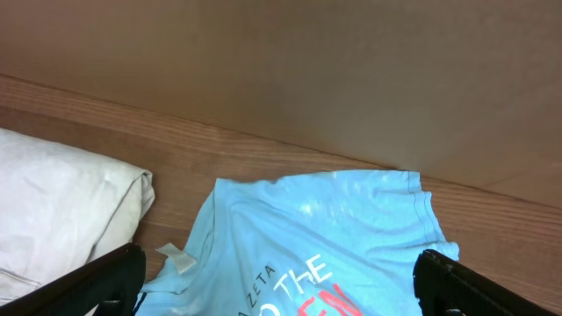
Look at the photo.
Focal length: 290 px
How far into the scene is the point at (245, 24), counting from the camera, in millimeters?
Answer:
I'd say 237 millimeters.
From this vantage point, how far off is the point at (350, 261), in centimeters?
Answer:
Roughly 40.3 centimeters from the viewpoint.
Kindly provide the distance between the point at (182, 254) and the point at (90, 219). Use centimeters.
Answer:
Somewhere around 11.9 centimeters.
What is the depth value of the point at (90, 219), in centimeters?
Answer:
Somewhere near 31.6 centimeters.
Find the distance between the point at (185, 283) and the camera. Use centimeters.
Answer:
36.6 centimeters.
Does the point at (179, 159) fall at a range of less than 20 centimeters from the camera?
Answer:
nope
